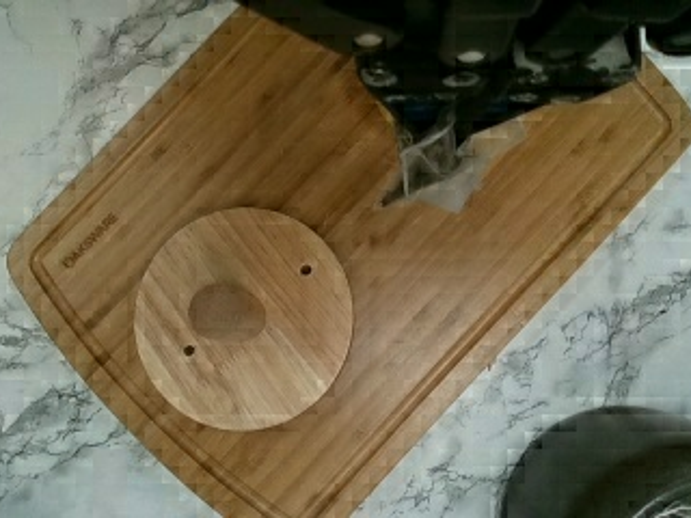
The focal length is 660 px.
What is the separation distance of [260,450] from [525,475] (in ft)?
0.56

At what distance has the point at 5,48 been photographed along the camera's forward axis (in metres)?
0.50

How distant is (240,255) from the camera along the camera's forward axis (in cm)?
42.7

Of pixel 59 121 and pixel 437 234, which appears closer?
pixel 437 234

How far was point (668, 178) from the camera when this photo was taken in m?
0.46

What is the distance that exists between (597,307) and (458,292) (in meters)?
0.09

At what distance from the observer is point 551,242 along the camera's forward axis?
0.44 m

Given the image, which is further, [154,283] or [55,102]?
[55,102]

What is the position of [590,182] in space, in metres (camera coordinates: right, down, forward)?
(0.161, -0.050, 0.446)

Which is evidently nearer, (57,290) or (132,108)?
(57,290)

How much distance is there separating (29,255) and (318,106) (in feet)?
0.75

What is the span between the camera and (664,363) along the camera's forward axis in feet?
1.47

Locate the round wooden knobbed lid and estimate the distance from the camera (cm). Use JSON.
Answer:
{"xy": [242, 318], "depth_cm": 37.2}

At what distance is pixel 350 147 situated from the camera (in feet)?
1.50

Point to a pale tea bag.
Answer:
(439, 180)

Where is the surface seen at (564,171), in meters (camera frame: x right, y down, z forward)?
(0.145, -0.058, 0.447)

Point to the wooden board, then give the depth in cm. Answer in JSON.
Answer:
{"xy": [305, 130], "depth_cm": 46.1}

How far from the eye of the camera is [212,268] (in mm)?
427

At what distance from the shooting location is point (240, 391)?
419 mm

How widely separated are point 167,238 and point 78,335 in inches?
3.57
